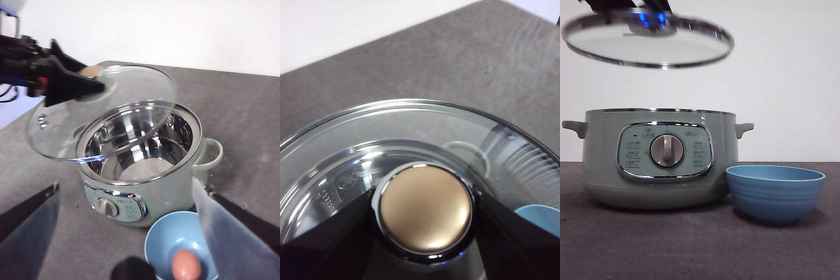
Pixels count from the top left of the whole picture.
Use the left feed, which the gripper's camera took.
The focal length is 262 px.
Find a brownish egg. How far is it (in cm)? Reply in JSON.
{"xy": [187, 264], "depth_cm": 38.3}
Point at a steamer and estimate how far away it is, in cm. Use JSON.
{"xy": [169, 185], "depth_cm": 40.4}
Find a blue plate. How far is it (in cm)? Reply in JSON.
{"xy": [162, 248], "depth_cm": 42.7}
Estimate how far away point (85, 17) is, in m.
1.060
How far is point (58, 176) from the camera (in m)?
0.643
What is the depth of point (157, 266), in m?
0.402
